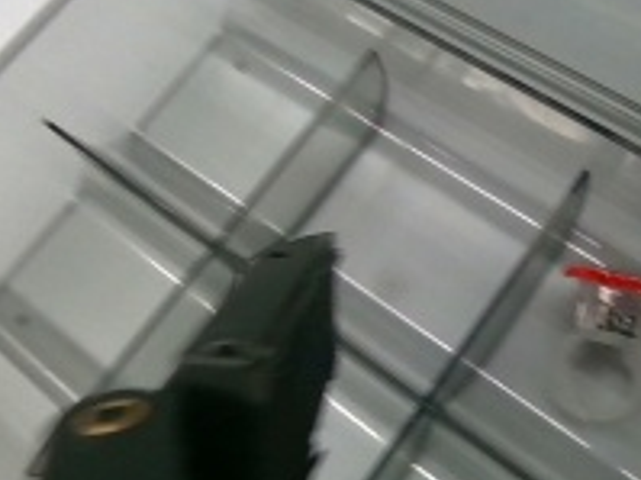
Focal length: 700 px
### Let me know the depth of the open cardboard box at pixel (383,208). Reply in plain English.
I can't find the open cardboard box in this picture.

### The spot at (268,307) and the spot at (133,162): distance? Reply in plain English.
Around 13.3cm.

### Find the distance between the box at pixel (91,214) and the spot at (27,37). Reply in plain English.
I'd say 5.1cm.

